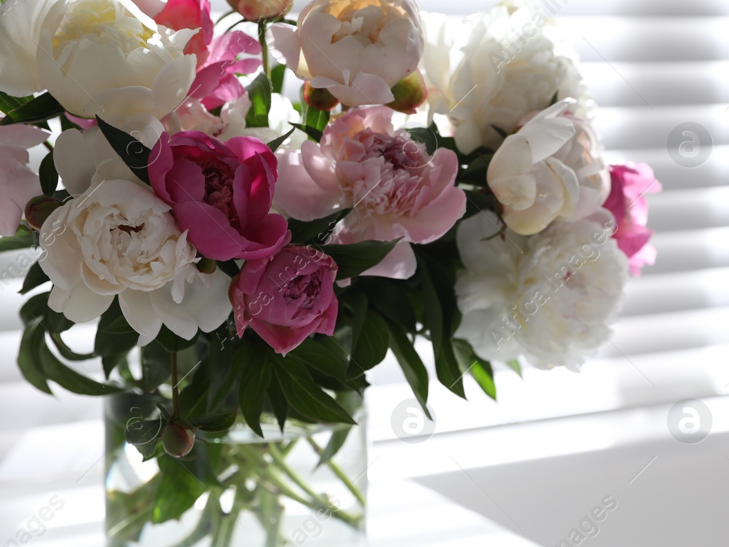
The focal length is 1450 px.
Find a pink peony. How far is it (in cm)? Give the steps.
Location: (373, 180)
Edges: (281, 165), (467, 200)
Size in the image = √((467 − 281)² + (200 − 165)²) = 189 px
Actual size ≈ 11.0 cm
Distance from the camera = focal length × actual size ÷ size in the image = 1450 × 11.0 ÷ 189 = 84.4 cm
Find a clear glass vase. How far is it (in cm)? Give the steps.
Location: (233, 523)
Edges: (108, 519), (364, 528)
Size in the image = √((364 − 108)² + (528 − 519)²) = 256 px
Actual size ≈ 16.8 cm
Distance from the camera = focal length × actual size ÷ size in the image = 1450 × 16.8 ÷ 256 = 95.2 cm
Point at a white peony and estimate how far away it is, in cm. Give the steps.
Location: (128, 260)
Edges: (58, 209), (217, 326)
Size in the image = √((217 − 58)² + (326 − 209)²) = 197 px
Actual size ≈ 10.5 cm
Distance from the camera = focal length × actual size ÷ size in the image = 1450 × 10.5 ÷ 197 = 77.3 cm
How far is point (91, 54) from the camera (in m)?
0.785
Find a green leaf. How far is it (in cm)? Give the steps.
Location: (441, 331)
Edges: (423, 257), (456, 395)
Size in the image = √((456 − 423)² + (395 − 257)²) = 142 px
Actual size ≈ 9.1 cm
Distance from the camera = focal length × actual size ÷ size in the image = 1450 × 9.1 ÷ 142 = 92.9 cm
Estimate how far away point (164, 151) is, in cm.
77.7
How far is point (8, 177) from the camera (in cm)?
81.5
